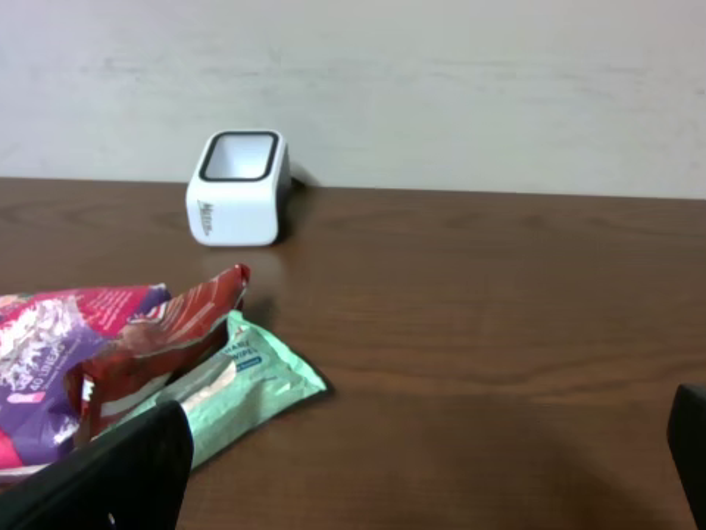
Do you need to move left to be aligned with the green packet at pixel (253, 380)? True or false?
true
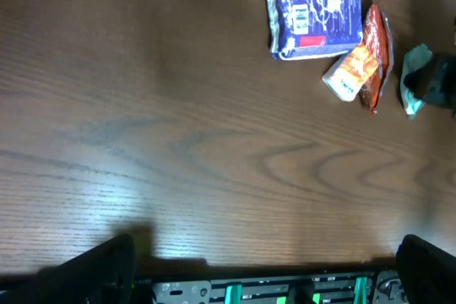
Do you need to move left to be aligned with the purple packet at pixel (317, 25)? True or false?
false
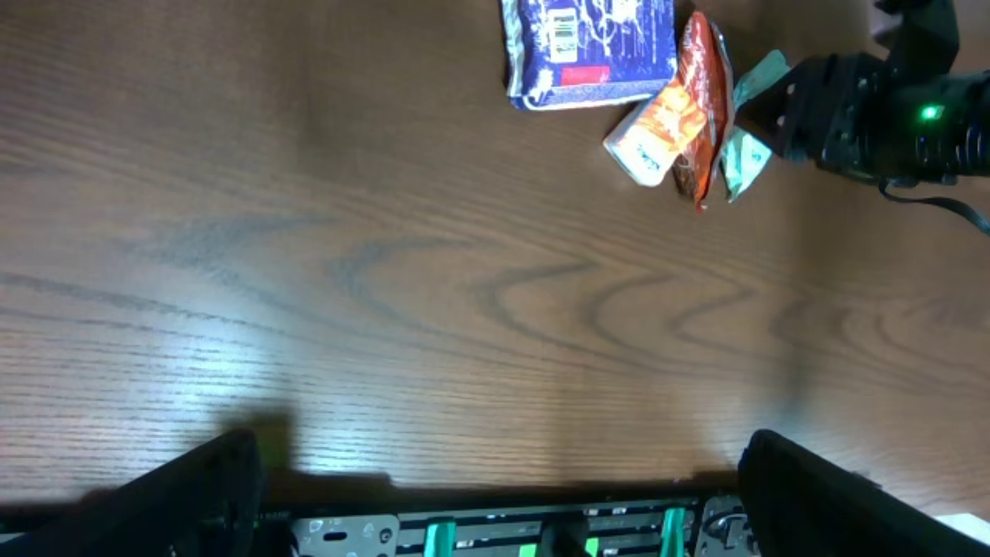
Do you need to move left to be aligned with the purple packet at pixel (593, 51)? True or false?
false
